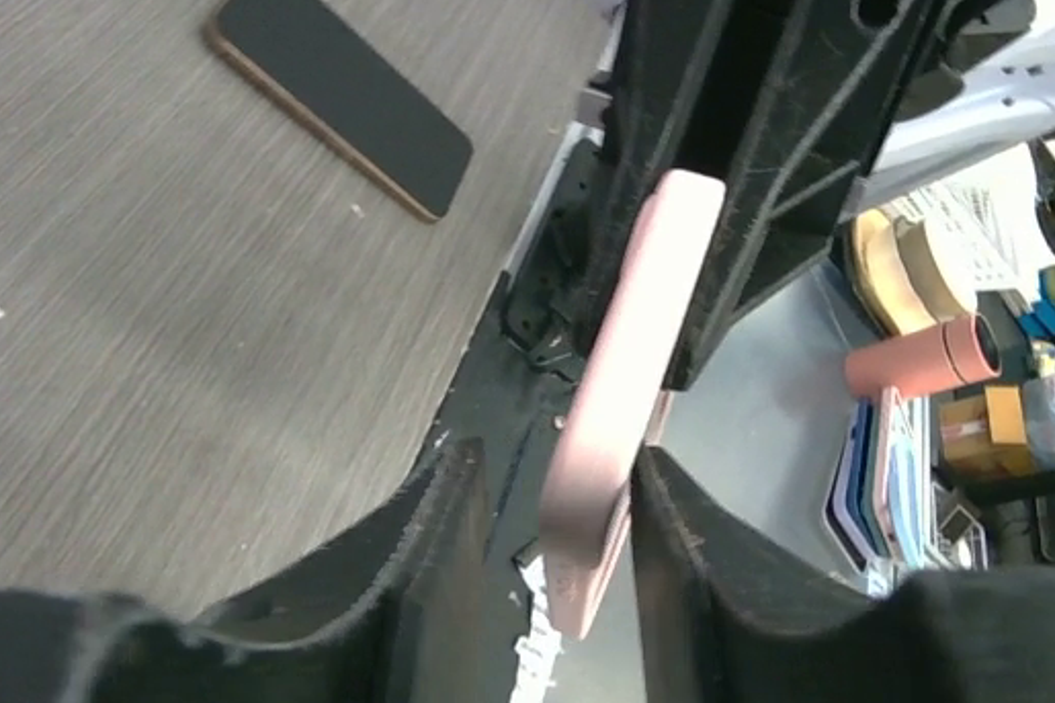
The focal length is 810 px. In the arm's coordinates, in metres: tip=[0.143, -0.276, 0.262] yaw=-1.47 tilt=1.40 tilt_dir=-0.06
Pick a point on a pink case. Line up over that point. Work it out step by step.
Pink case: at (619, 408)
Going straight down, the gripper lands at: (555, 451)
Offset right in the picture ~ -0.008 m, after correcting for the viewing angle (in raw pixels, the point is right of the landing spot)
Offset up in the picture ~ -0.001 m
Picture right, in the arm's axes = (cos(yaw), sin(yaw)) = (cos(-1.47), sin(-1.47)) = (0.101, -0.995)
Picture up, in the arm's axes = (-sin(yaw), cos(yaw)) = (0.995, 0.101)
Move = offset right * picture right + offset up * picture up = -0.008 * (0.101, -0.995) + (-0.001) * (0.995, 0.101) = (-0.002, 0.008) m
Target = tip + move = (0.143, -0.276) + (-0.002, 0.008) = (0.141, -0.268) m
Distance to move = sqrt((-0.002)**2 + 0.008**2) = 0.008 m
Already lined up (within 0.02 m)? 0.008 < 0.02, so yes
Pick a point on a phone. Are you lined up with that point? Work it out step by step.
Phone: at (273, 29)
Going straight down, the gripper lands at: (555, 451)
Offset right in the picture ~ -0.001 m
Offset up in the picture ~ 0.299 m
Picture right, in the arm's axes = (cos(yaw), sin(yaw)) = (cos(-1.47), sin(-1.47)) = (0.101, -0.995)
Picture up, in the arm's axes = (-sin(yaw), cos(yaw)) = (0.995, 0.101)
Move = offset right * picture right + offset up * picture up = -0.001 * (0.101, -0.995) + 0.299 * (0.995, 0.101) = (0.297, 0.031) m
Target = tip + move = (0.143, -0.276) + (0.297, 0.031) = (0.440, -0.245) m
Distance to move = sqrt(0.297**2 + 0.031**2) = 0.299 m
Lined up (within 0.02 m)? 0.299 >= 0.02, so no
